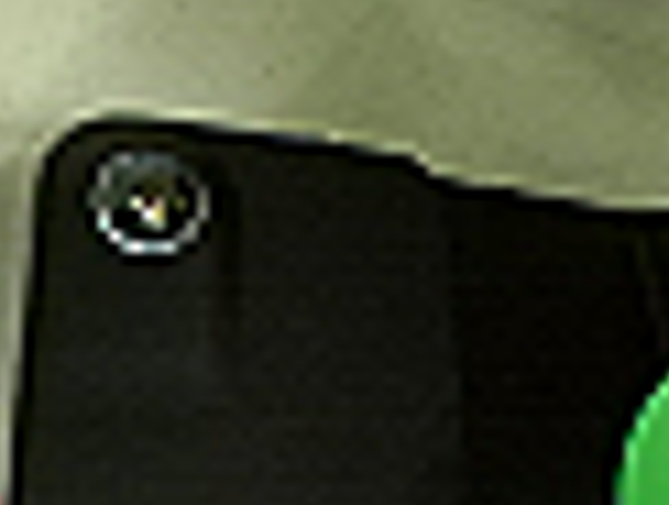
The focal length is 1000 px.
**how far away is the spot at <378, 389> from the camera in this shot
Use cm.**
52.6 cm

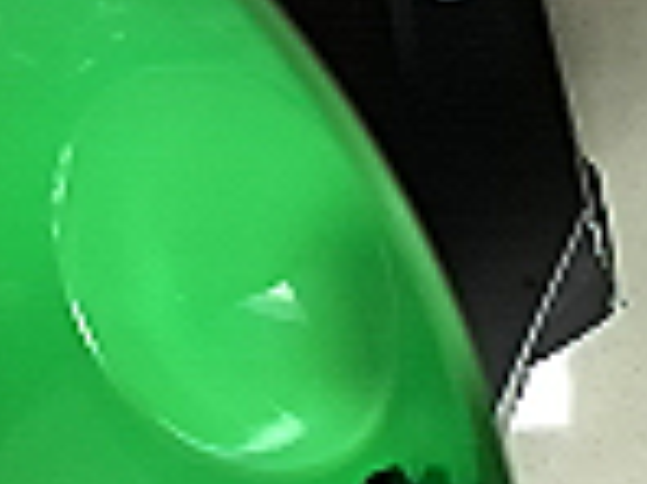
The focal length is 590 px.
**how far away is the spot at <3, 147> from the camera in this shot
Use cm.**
15.5 cm

